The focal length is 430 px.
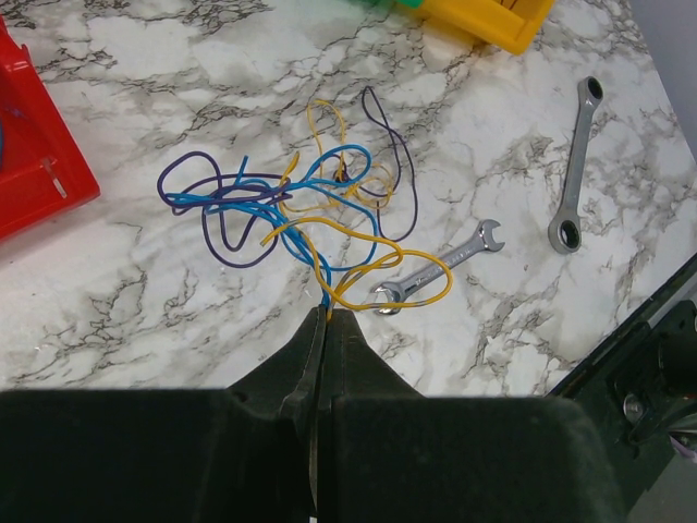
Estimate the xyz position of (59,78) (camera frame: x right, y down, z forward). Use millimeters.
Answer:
(-165, -106, 238)

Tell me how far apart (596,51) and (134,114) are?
1.773 feet

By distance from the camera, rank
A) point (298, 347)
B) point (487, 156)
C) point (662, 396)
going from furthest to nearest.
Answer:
point (662, 396) → point (487, 156) → point (298, 347)

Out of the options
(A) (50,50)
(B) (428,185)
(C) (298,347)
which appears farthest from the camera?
(B) (428,185)

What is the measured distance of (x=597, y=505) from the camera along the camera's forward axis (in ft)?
0.09

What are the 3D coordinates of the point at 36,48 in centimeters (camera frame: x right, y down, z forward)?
(-17.6, -12.2, 23.6)

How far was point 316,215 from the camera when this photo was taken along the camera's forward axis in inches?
11.80

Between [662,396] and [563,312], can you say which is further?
[662,396]

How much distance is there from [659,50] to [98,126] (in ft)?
2.34

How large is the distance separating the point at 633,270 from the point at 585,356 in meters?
0.14

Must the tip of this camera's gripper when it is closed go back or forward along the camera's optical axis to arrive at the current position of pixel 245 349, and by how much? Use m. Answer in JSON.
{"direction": "forward", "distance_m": 0.111}

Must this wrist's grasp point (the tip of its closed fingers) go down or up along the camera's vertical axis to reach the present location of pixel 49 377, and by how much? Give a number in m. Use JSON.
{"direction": "down", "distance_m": 0.037}

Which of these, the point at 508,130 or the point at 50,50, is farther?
the point at 508,130

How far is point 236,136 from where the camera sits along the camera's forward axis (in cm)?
28.2

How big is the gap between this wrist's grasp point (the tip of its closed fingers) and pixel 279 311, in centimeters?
13.2

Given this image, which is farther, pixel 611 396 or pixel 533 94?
pixel 533 94

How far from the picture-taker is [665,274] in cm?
50.5

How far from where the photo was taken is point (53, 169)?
0.628ft

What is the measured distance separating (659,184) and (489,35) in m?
0.33

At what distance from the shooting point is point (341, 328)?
119mm

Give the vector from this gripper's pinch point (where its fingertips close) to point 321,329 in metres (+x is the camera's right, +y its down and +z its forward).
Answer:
(-0.002, -0.001, -0.032)

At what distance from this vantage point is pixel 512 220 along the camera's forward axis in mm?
394

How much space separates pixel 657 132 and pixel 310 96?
0.50 meters

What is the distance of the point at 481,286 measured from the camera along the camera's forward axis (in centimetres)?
36.1

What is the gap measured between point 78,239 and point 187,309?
0.226ft

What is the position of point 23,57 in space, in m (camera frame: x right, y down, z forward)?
(-0.128, -0.082, 0.165)

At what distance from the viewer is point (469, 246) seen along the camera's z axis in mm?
359
